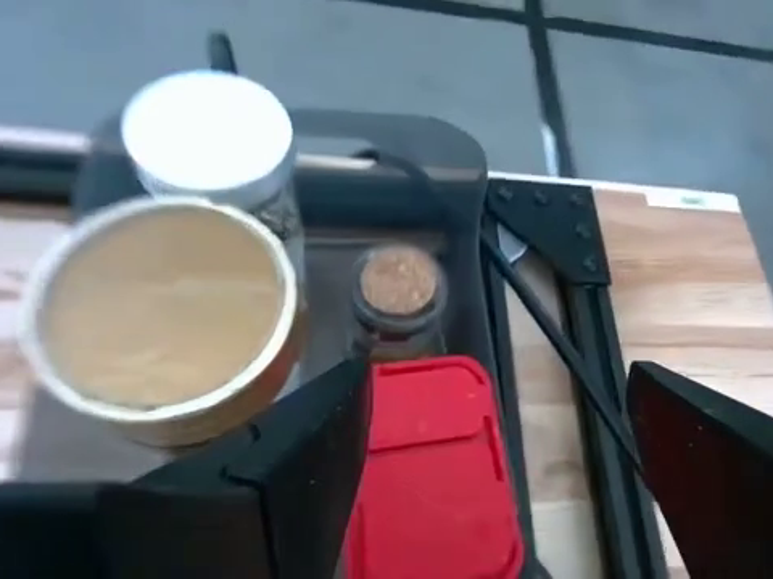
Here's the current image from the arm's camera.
> If the image were cropped to keep only x < width / 2, would the white-lidded jar at [210, 132] be cut out?
no
> Turned upside down by a half turn, would the image show the tan-lidded tub at [160, 314] in its right half?
yes
> Should the gripper head right in the camera's view if it wants to get sideways closer to the white-lidded jar at [210, 132]?
no
> If the image were flipped top to bottom before planning, on which side, right or left, would the tan-lidded tub at [160, 314] appear?
left
